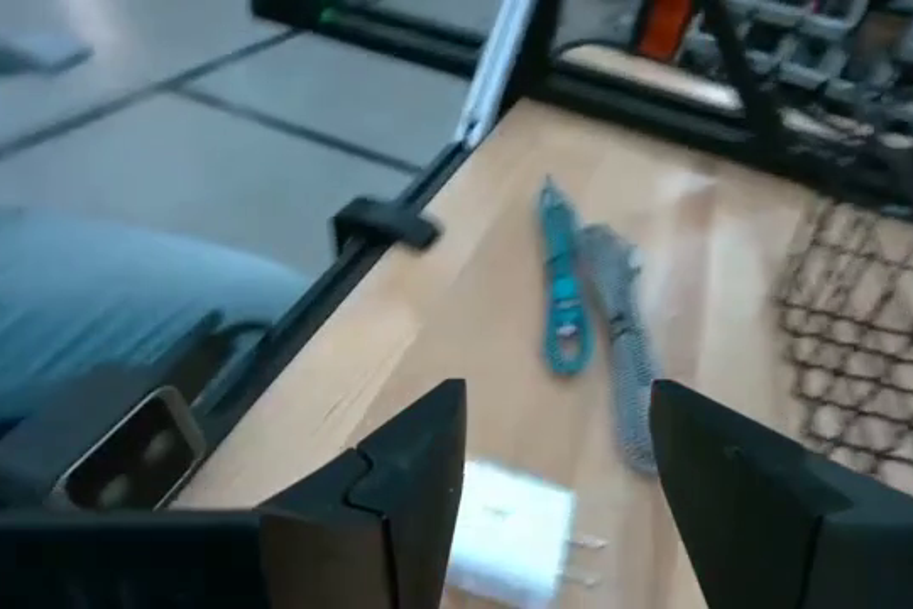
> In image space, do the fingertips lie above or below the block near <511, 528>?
above
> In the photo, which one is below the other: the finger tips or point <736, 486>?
point <736, 486>
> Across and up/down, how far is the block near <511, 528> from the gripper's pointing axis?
left by 0.3 inches; down by 3.0 inches
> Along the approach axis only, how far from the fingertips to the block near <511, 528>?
about 1.9 inches
